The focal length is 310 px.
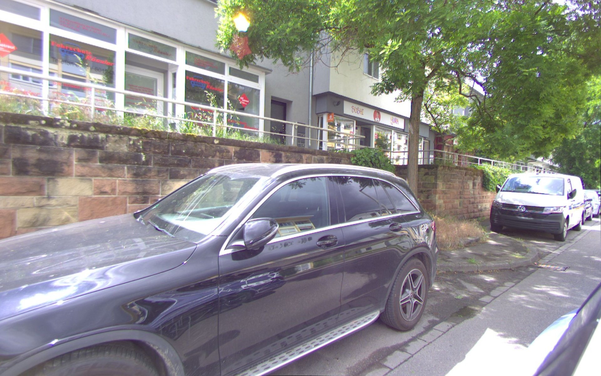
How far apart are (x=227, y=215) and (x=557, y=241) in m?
9.40

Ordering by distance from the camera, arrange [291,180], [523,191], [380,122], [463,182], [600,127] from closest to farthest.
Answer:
1. [291,180]
2. [523,191]
3. [463,182]
4. [380,122]
5. [600,127]

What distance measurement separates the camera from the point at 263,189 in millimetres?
2253

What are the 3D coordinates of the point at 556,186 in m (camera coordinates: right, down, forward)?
(8.60, 0.07, 10.27)

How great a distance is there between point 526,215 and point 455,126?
13.4 ft

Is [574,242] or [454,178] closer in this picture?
[574,242]

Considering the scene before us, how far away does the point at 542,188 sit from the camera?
9468mm

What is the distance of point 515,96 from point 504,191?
553cm

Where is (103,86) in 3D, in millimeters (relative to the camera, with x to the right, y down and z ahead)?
(-2399, -1175, 3864)

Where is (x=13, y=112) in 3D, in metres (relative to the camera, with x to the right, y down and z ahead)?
(-2.84, -0.69, 3.12)

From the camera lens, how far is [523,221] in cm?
911

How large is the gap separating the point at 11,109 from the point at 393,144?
15251 millimetres

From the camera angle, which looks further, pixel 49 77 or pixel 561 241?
pixel 561 241

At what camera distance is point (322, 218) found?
4.01 metres

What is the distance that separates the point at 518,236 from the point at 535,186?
3691 millimetres

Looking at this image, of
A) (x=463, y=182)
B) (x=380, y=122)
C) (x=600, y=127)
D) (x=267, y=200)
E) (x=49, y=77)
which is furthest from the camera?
(x=600, y=127)

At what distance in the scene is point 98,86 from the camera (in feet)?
12.2

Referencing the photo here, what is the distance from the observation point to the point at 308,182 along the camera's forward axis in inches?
109

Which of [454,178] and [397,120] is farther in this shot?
[397,120]

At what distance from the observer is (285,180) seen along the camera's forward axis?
92.4 inches

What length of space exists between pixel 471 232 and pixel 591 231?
6.79m

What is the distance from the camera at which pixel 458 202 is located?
33.9 ft

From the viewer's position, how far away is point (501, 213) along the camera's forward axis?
9.53 m
